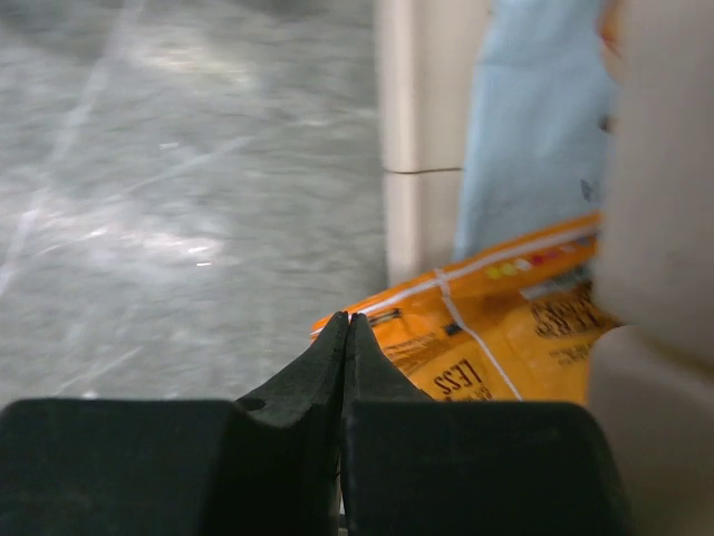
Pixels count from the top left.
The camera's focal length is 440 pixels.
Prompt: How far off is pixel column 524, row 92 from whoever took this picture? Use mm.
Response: Approx. 215 mm

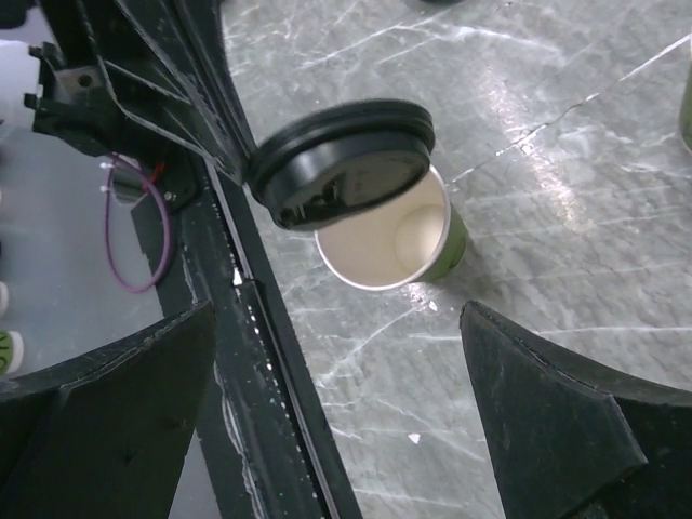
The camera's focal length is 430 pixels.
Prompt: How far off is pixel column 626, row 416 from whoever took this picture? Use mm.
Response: Approx. 60 mm

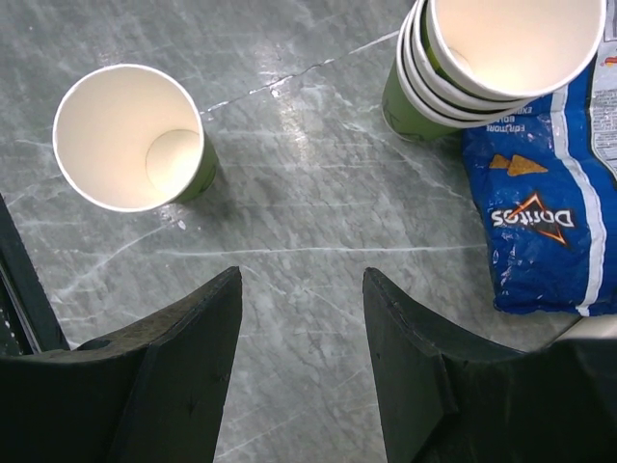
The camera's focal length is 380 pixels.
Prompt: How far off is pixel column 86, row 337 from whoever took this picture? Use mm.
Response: Approx. 332 mm

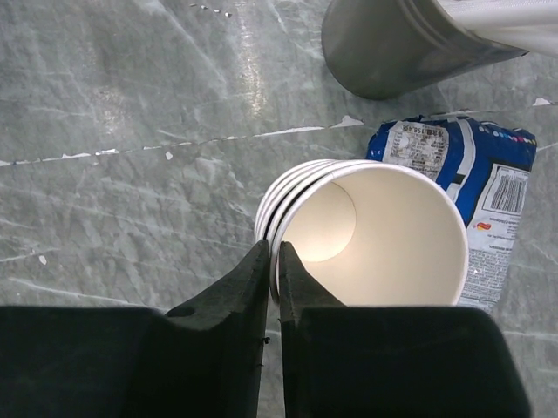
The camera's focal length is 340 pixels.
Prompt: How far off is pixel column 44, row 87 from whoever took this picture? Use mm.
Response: Approx. 275 mm

